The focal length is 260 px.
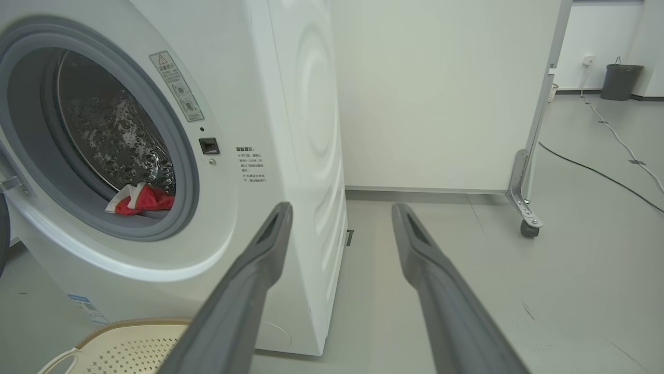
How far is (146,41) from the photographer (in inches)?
10.53

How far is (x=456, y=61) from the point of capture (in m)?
0.710

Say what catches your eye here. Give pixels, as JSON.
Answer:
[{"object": "cable", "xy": [595, 171]}, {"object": "dark bin", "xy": [622, 80]}]

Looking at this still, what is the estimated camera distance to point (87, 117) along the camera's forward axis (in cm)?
47.5

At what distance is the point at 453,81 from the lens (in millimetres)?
739

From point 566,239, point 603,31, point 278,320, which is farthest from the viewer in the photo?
point 603,31

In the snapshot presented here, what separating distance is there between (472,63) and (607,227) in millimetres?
681

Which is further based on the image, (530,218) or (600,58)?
(600,58)

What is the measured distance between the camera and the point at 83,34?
273mm

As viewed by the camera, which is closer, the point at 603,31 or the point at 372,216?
the point at 372,216

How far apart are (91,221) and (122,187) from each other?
0.109 m

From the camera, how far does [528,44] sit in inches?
25.76

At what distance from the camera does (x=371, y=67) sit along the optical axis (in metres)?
0.763

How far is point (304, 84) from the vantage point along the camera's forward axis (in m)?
0.391

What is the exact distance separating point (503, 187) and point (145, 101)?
1.005 m

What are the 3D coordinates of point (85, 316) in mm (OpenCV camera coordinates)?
(-663, 297, 662)

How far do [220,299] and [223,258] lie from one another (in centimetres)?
35.6

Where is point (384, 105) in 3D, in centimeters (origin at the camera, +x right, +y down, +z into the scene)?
(17.1, -32.5, 81.3)
